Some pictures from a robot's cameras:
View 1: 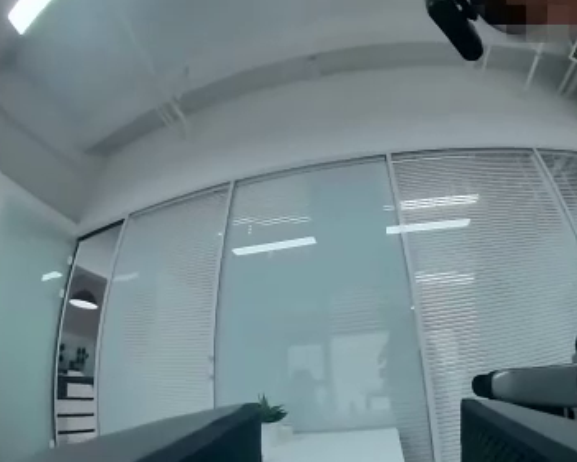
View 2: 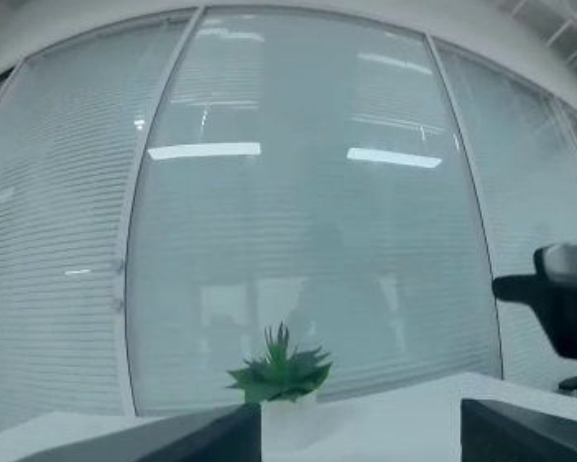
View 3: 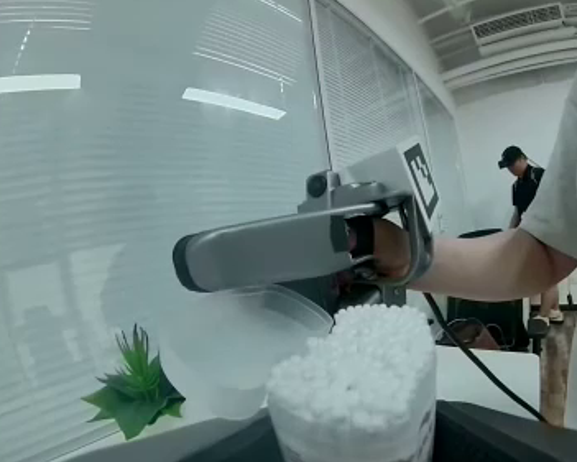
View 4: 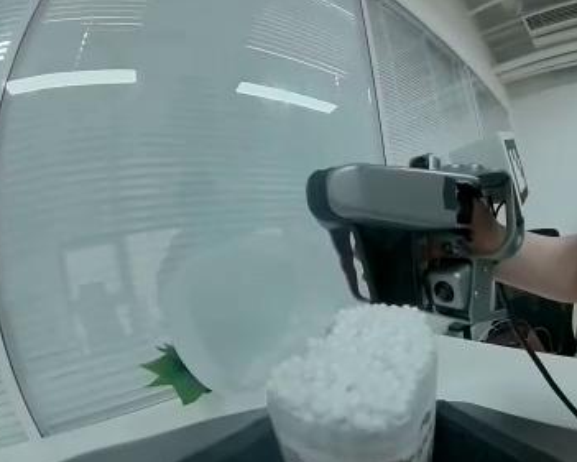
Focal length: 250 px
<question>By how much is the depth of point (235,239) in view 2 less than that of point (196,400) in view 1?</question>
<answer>502 millimetres</answer>
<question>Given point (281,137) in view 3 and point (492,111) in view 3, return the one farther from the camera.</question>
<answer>point (492,111) in view 3</answer>
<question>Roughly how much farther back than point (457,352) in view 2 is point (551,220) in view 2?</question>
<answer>152 millimetres</answer>
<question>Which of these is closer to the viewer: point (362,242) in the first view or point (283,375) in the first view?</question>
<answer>point (283,375) in the first view</answer>
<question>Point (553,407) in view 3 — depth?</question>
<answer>628 millimetres</answer>
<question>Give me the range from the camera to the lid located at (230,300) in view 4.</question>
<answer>581 millimetres</answer>
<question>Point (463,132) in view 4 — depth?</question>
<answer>1237 millimetres</answer>
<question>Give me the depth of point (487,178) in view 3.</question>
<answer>2130 millimetres</answer>
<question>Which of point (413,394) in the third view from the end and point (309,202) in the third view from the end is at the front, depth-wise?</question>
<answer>point (413,394) in the third view from the end</answer>
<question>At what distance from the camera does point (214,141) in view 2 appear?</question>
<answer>776 millimetres</answer>
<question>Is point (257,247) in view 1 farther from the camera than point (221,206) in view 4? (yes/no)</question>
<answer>yes</answer>
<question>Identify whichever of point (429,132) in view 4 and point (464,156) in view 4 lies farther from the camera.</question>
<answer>point (429,132) in view 4</answer>
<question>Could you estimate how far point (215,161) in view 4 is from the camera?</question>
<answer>611 millimetres</answer>
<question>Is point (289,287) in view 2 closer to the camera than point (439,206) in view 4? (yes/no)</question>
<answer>no</answer>
